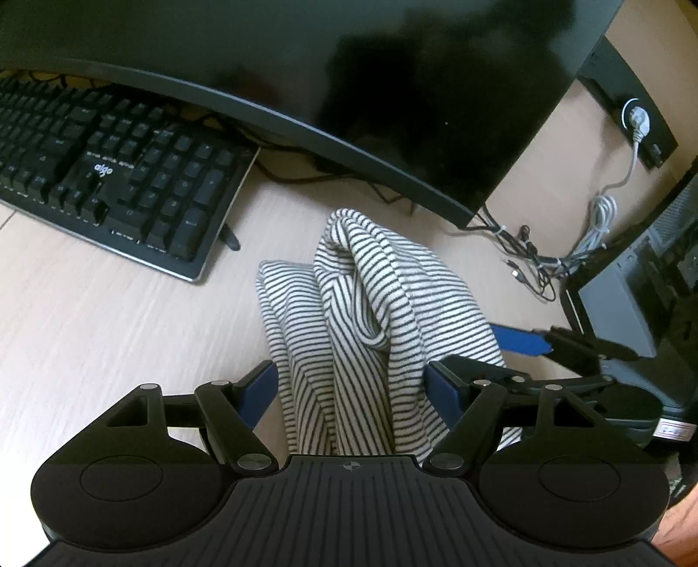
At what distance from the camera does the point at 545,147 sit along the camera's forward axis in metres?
0.395

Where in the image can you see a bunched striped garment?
[375, 314]

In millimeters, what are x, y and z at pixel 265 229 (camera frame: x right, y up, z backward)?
(-75, 52, -282)

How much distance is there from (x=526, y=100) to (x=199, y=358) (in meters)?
0.288

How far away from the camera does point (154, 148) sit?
20.8 centimetres

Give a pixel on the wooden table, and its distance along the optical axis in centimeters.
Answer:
(109, 314), 17.2 centimeters

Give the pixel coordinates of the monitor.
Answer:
[305,87]

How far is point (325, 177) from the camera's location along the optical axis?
14.36 inches

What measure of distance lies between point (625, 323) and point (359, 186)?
0.451m

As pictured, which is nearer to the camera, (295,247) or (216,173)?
(216,173)

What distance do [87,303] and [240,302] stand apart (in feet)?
0.373

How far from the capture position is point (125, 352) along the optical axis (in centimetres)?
16.5

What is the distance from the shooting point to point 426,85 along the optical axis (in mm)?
189

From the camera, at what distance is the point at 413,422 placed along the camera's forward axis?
128 mm

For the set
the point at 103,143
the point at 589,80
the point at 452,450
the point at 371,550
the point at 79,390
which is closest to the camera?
the point at 371,550

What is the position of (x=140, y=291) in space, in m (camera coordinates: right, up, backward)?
(-0.145, -0.002, -0.192)

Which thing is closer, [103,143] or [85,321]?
[85,321]

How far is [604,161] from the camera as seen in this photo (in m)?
0.383

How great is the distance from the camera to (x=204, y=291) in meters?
0.218

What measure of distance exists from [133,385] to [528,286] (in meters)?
0.519
